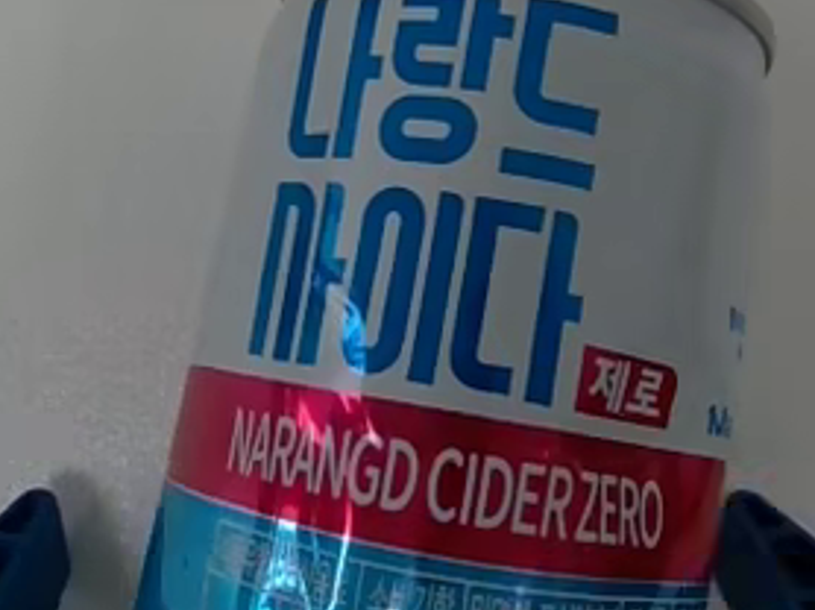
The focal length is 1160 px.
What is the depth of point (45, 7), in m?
0.150
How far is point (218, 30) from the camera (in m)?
0.150
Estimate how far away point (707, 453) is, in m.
0.105
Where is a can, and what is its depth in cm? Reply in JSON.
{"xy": [429, 582], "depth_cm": 9.1}
